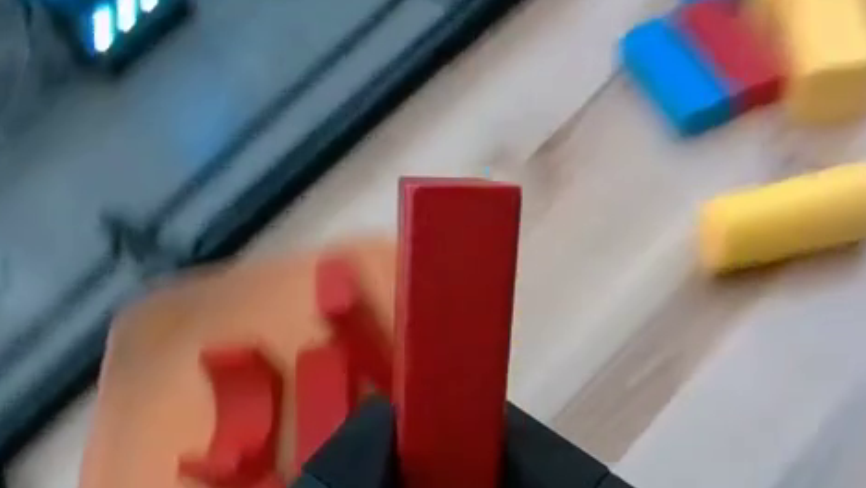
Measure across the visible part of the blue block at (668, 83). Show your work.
Real size ≈ 3.1 cm
Opposite edges: (650, 99), (700, 57)
Size in pixels = √((700 - 650)² + (99 - 57)²) = 65 px
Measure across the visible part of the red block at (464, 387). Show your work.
Real size ≈ 1.4 cm
Opposite edges: (396, 385), (505, 389)
Size in pixels = √((505 - 396)² + (389 - 385)²) = 109 px
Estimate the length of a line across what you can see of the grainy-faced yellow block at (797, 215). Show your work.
Real size ≈ 2.9 cm
Opposite edges: (789, 180), (807, 252)
Size in pixels = √((807 - 789)² + (252 - 180)²) = 74 px
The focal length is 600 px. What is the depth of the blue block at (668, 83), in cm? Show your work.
Distance = focal length · real size / size in pixels = 600 · 3.1 / 65 = 28.6 cm
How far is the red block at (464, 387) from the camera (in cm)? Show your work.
Distance = focal length · real size / size in pixels = 600 · 1.4 / 109 = 7.7 cm
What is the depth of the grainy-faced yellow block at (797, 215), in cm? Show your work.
Distance = focal length · real size / size in pixels = 600 · 2.9 / 74 = 23.5 cm
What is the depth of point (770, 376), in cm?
22.4
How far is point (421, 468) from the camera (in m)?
0.08
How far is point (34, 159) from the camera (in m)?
2.16
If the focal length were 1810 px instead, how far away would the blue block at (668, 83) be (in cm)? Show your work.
Distance = focal length · real size / size in pixels = 1810 · 3.1 / 65 = 86.3 cm
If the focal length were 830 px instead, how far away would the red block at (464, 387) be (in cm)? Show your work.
Distance = focal length · real size / size in pixels = 830 · 1.4 / 109 = 10.7 cm
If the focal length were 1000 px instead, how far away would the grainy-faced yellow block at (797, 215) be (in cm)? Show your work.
Distance = focal length · real size / size in pixels = 1000 · 2.9 / 74 = 39.2 cm
